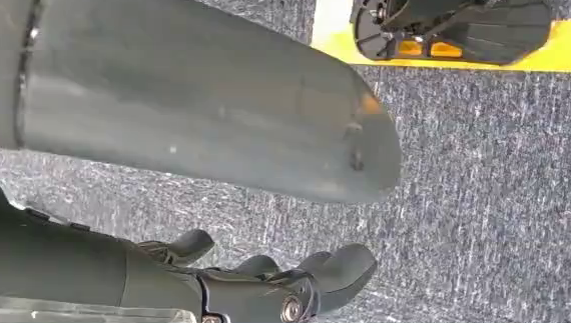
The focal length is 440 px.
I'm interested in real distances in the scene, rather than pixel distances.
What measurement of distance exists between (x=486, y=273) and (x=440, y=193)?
111 millimetres

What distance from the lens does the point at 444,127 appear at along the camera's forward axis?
0.58 m

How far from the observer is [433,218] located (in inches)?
23.05

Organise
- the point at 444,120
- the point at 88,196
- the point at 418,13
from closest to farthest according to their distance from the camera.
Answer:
1. the point at 418,13
2. the point at 444,120
3. the point at 88,196

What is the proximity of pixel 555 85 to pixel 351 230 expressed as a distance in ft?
1.03

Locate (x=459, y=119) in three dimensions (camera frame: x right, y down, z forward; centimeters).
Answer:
(22.1, -5.4, 56.7)

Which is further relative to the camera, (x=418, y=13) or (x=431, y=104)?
(x=431, y=104)

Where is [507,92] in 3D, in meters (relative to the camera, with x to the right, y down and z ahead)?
(0.269, -0.085, 0.539)

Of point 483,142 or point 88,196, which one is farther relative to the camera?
point 88,196

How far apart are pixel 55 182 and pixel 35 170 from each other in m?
0.09

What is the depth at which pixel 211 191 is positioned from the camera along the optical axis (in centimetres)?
77.0

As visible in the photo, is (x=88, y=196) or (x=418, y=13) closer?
(x=418, y=13)

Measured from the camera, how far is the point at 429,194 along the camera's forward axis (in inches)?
23.12

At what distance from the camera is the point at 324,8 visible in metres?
0.65

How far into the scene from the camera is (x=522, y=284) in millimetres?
536

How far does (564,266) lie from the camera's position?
1.688ft

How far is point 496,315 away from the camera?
1.809ft

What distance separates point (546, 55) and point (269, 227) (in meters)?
0.45

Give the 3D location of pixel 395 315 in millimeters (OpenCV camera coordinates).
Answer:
(151, 213, 615)

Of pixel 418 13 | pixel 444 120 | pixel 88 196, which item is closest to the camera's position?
pixel 418 13

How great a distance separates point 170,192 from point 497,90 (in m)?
0.57

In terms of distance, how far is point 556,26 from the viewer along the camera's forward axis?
1.681ft

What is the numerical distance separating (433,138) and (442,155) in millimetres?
25
